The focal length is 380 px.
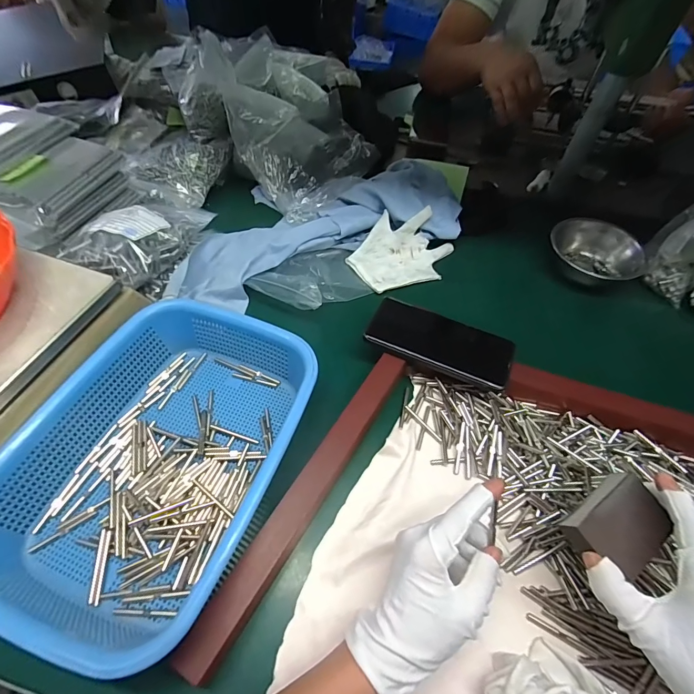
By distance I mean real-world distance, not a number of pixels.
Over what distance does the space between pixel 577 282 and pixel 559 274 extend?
1.07 inches

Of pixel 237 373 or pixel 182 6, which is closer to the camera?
pixel 237 373

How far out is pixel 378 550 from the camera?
330 millimetres

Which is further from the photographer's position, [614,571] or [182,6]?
[182,6]

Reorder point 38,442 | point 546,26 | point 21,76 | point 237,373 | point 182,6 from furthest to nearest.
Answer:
point 182,6 → point 546,26 → point 21,76 → point 237,373 → point 38,442

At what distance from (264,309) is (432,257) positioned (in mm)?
257

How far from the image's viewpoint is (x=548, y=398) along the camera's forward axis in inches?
16.46

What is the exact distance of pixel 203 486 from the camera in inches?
13.79

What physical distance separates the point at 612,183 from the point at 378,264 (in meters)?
0.462

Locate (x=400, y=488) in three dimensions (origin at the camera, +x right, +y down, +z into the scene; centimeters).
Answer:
(5.2, 13.8, 36.7)

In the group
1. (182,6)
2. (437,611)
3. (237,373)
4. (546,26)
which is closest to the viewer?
(437,611)

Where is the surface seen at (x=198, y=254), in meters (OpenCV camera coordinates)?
(-0.204, -0.127, 0.519)

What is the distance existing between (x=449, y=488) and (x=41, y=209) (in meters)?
0.561

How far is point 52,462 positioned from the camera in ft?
1.120

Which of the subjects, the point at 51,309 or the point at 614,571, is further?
the point at 51,309

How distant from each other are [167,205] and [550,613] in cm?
71.0

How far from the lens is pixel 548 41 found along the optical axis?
0.891 m

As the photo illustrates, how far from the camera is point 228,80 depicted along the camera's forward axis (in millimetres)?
621

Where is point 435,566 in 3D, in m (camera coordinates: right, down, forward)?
(0.058, 0.143, 0.247)

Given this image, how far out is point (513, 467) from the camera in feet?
1.210

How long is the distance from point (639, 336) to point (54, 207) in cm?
79.4

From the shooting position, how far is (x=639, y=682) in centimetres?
28.2

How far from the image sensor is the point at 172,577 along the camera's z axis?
315 mm
